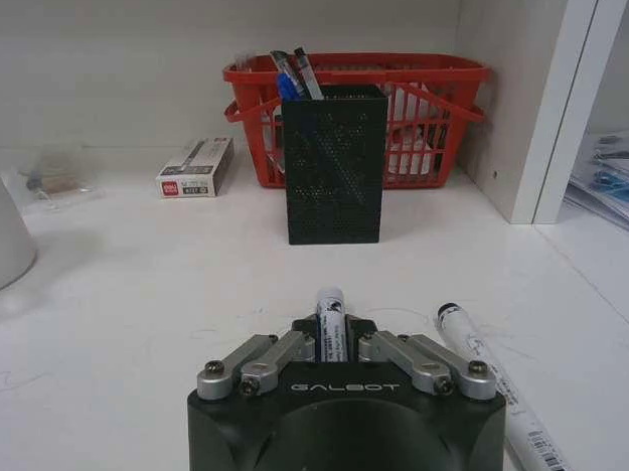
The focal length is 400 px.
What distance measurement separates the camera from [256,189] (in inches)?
16.02

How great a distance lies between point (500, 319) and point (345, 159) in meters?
0.14

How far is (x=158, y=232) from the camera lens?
32.9cm

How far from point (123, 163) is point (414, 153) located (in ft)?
1.16

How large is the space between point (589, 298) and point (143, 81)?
1.753 ft

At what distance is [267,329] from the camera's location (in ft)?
0.74

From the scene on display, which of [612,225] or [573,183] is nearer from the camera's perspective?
[612,225]

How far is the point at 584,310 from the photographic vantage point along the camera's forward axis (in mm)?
237

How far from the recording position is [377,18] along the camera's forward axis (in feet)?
1.55

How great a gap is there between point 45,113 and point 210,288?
45.4cm

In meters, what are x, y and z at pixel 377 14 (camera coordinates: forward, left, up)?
(0.469, -0.076, 0.264)

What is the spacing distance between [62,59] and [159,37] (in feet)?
0.44

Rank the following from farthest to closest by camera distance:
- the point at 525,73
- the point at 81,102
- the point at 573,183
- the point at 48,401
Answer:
the point at 81,102, the point at 573,183, the point at 525,73, the point at 48,401

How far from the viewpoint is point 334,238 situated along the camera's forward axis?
30.7 cm

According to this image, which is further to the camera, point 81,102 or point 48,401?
point 81,102

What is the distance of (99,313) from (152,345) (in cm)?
5.1

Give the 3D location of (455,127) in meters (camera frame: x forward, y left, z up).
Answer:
(0.362, -0.129, 0.099)

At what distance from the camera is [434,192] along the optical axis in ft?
1.30

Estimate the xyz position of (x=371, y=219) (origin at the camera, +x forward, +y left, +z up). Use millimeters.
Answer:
(298, -43, 12)

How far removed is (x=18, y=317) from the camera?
0.24m

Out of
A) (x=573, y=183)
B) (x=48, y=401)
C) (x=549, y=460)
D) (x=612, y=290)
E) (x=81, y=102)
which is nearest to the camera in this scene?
(x=549, y=460)

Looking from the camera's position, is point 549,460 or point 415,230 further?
point 415,230

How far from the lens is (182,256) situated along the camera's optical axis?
0.972 ft
